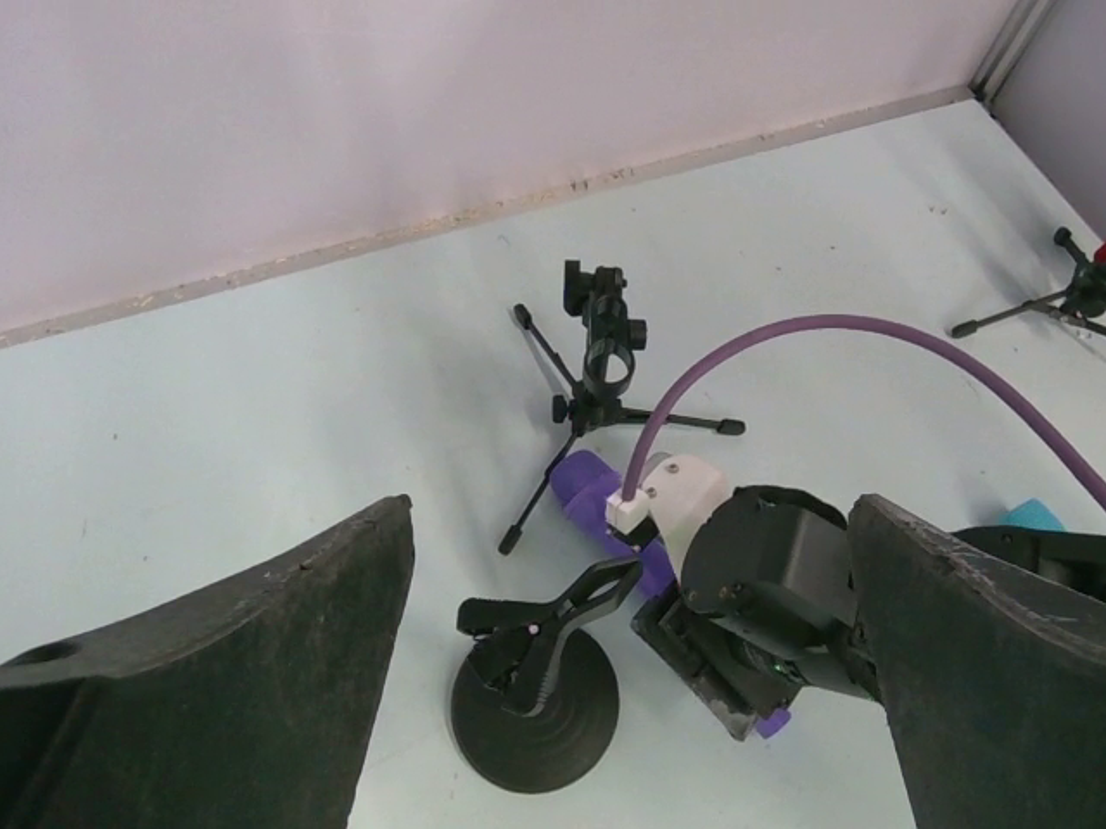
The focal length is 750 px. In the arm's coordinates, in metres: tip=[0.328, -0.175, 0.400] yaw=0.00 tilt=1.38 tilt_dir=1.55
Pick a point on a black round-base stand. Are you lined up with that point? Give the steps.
Black round-base stand: at (533, 752)
Where the gripper would land if it went straight down: (575, 728)
Gap right in the picture ≈ -0.026 m
Gap up in the picture ≈ -0.014 m
Picture right, in the arm's axes = (cos(yaw), sin(yaw)) = (cos(0.00), sin(0.00)) = (1.000, 0.000)
Picture up, in the arm's axes = (-sin(yaw), cos(yaw)) = (0.000, 1.000)
Move = gap right × picture right + gap up × picture up = -0.026 × (1.000, 0.000) + (-0.014) × (0.000, 1.000) = (-0.026, -0.014) m
New position = tip + move = (0.328, -0.175) + (-0.026, -0.014) = (0.302, -0.189) m
Length of the move = √((-0.026)² + (-0.014)²) = 0.030 m
Lined up (within 0.02 m)? 0.030 ≥ 0.02, so no
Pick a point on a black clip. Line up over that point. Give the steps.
Black clip: at (517, 629)
Where the gripper would land if it went straight down: (575, 728)
Gap right in the picture ≈ -0.030 m
Gap up in the picture ≈ 0.014 m
Picture right, in the arm's axes = (cos(yaw), sin(yaw)) = (cos(0.00), sin(0.00)) = (1.000, 0.000)
Picture up, in the arm's axes = (-sin(yaw), cos(yaw)) = (0.000, 1.000)
Move = gap right × picture right + gap up × picture up = -0.030 × (1.000, 0.000) + 0.014 × (0.000, 1.000) = (-0.030, 0.014) m
New position = tip + move = (0.328, -0.175) + (-0.030, 0.014) = (0.298, -0.161) m
Length of the move = √((-0.030)² + 0.014²) = 0.033 m
Lined up before moving (within 0.02 m)? 0.033 ≥ 0.02, so no
